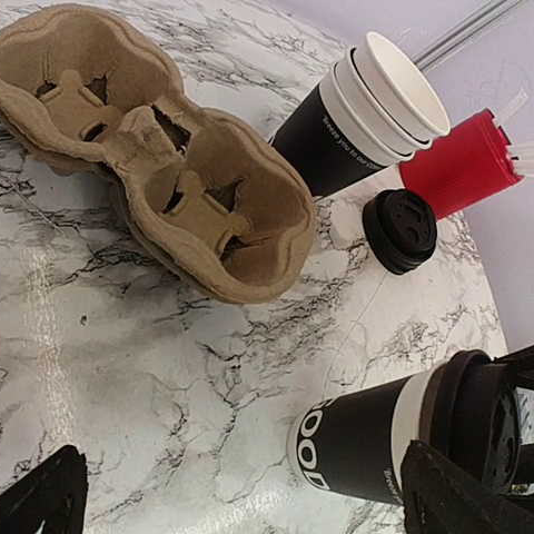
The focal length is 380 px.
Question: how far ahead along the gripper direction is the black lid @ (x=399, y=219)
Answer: ~28.4 cm

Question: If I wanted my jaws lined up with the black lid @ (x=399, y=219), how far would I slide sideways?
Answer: right: 16.1 cm

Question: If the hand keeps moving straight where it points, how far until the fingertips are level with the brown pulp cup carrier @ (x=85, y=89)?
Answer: ~17.6 cm

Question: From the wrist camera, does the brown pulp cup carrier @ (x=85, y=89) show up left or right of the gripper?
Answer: left

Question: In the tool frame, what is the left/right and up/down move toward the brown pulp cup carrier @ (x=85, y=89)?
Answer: left: 10.1 cm, up: 10.8 cm

